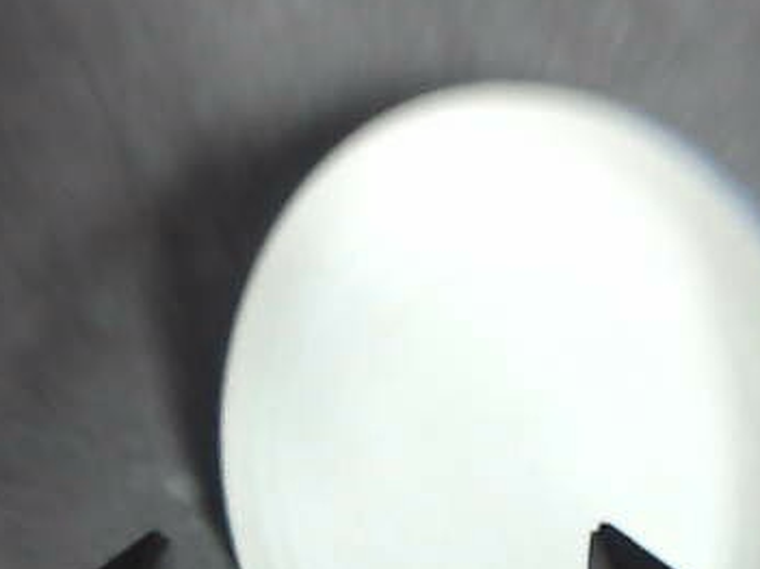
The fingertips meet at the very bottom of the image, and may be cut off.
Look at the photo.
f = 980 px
Q: Does the white plate at (x=529, y=453) lie left or right of the jaws? Answer in JSON.
A: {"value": "right"}
Q: What distance along the pointing axis separates the jaws from the white plate at (x=529, y=453)? I need it in mm. A rough figure will do. Answer in JSON.
A: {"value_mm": 159}
